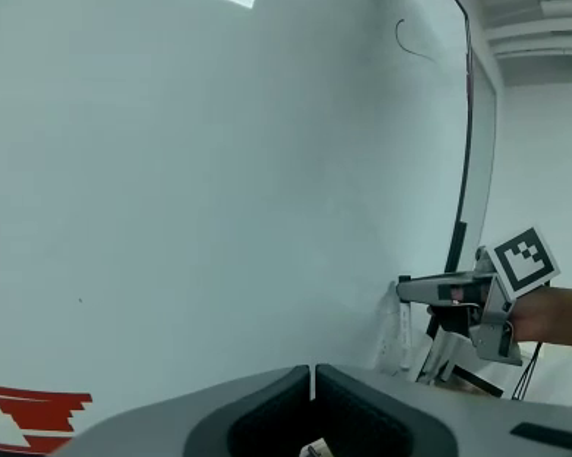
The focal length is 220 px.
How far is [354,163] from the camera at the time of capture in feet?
0.764

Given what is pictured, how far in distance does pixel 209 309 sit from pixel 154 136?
0.463 ft

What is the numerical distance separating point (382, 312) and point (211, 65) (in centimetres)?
35.8

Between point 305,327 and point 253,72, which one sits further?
point 305,327

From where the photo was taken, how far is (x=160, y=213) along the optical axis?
0.153m

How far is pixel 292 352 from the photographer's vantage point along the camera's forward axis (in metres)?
0.227

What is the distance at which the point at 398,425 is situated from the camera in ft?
0.150

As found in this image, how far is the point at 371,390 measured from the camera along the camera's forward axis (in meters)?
0.067

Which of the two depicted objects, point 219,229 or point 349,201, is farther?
point 349,201

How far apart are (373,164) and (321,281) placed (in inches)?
5.89

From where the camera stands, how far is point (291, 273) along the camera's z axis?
213 mm

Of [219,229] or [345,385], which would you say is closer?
[345,385]

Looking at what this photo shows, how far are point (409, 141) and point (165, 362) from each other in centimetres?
38.7

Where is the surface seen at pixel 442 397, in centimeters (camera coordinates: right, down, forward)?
(5.6, 6.0, 5.4)

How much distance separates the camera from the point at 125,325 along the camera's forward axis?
145mm

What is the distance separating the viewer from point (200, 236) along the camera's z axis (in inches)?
6.64

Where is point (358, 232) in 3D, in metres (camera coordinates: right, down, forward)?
(0.085, 0.003, 0.251)

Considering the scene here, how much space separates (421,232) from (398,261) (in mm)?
75

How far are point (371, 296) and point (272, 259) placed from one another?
0.168 m

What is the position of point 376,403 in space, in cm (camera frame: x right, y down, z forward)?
(3.0, 6.0, 5.8)

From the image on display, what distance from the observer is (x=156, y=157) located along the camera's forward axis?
0.479ft

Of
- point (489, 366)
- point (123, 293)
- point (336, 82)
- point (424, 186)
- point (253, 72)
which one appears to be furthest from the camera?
point (489, 366)

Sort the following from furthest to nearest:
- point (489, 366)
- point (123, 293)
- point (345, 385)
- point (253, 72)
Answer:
point (489, 366)
point (253, 72)
point (123, 293)
point (345, 385)
